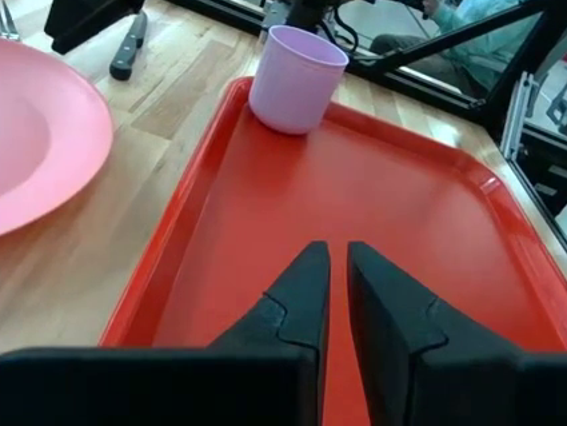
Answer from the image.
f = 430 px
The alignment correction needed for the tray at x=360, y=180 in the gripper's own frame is 5 centimetres right and 9 centimetres down.
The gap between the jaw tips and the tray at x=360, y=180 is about 35 centimetres.
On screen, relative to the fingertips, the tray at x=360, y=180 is higher.
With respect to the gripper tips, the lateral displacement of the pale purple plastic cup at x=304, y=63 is 1 centimetre to the left.
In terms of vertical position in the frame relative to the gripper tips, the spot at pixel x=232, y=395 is further down.
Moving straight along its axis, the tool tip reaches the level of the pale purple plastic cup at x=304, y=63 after 33 centimetres.
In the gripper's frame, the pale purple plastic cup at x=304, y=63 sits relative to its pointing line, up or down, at 3 centimetres up.
